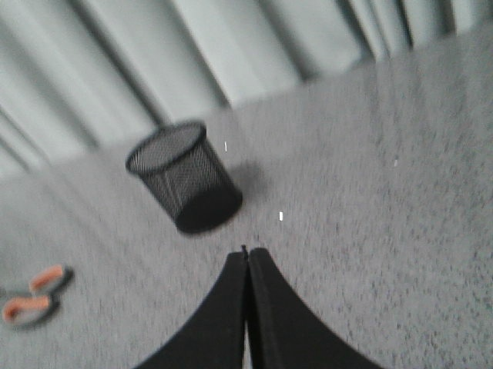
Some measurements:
Q1. Estimate the actual length of the bucket.
1: 19 centimeters
2: 12 centimeters
A1. 2

Q2. 20 centimeters wide hole, the bucket pass or not
1: Yes
2: No
A2. 1

Q3. Report the depth value at the bucket.
1: 12 centimeters
2: 36 centimeters
3: 21 centimeters
4: 63 centimeters
A3. 2

Q4. The bucket at (x=183, y=187) and the scissors at (x=35, y=298): distance?
1: 11 centimeters
2: 22 centimeters
3: 47 centimeters
A4. 2

